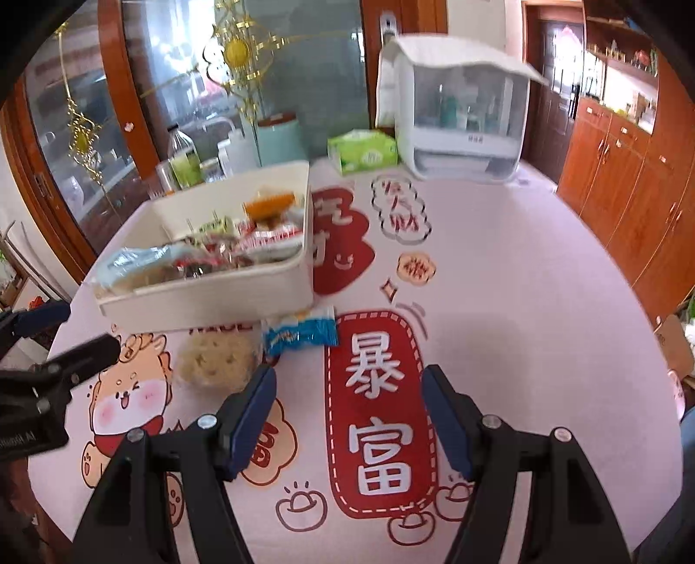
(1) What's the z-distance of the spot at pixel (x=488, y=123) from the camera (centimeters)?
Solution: It's 36.5 centimeters away.
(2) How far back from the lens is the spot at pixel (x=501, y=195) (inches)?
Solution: About 17.2 inches from the camera.
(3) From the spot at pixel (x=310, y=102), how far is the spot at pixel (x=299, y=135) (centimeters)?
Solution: Close to 12.5 centimeters.
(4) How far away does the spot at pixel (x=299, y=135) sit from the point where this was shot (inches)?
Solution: 19.3 inches, roughly.
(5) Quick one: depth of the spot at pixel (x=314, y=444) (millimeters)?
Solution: Estimated at 206 millimeters.
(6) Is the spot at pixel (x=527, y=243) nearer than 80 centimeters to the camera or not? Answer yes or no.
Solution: Yes.
